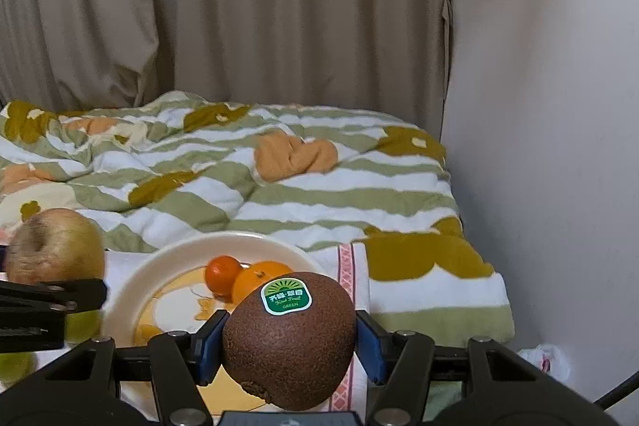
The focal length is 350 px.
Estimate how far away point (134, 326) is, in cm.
28.5
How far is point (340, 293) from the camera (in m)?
0.125
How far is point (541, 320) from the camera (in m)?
0.564
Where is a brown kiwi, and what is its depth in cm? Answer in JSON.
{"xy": [292, 359], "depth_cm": 10.6}
